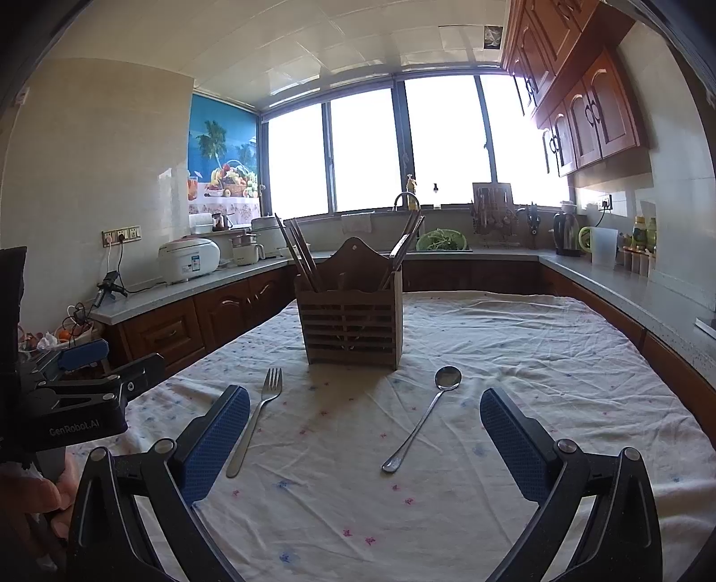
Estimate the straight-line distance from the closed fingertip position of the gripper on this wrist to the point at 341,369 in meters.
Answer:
0.275

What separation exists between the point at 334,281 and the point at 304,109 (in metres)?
2.429

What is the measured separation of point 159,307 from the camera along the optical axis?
0.837 meters

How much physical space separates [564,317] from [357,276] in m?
0.458

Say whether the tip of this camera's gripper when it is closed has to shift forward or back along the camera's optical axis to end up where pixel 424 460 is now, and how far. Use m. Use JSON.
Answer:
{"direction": "forward", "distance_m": 0.087}

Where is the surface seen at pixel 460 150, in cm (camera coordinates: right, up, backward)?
(72.6, 118.3, -174.4)

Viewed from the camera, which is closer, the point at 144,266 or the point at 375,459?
the point at 375,459

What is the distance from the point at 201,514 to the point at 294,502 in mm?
84

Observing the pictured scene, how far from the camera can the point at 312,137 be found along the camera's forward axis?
82.03 inches

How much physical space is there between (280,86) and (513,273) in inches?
92.50

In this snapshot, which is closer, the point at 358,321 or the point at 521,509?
the point at 521,509

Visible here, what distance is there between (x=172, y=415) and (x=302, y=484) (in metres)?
0.217

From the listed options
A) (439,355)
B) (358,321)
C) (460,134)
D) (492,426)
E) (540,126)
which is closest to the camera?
(492,426)

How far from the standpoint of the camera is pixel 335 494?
0.186 meters

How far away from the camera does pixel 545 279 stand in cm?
105.4

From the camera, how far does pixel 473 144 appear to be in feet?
5.559

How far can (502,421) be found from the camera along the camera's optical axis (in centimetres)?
8.5

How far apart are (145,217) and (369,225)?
1.516 m

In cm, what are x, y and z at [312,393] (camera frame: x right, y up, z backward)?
(-6.6, -11.0, -33.8)

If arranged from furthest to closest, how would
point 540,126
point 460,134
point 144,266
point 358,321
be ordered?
point 460,134 → point 540,126 → point 144,266 → point 358,321

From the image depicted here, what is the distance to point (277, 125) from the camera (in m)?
2.140

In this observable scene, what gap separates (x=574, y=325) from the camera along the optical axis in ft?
1.446

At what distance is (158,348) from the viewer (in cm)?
83.3

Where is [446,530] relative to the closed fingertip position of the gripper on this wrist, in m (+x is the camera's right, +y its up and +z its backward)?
(0.057, -0.122, -0.012)

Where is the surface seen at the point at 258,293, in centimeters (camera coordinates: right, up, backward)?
(-56.5, 7.6, -140.3)

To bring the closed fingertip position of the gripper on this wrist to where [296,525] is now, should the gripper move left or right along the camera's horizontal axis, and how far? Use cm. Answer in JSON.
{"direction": "left", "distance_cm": 5.2}
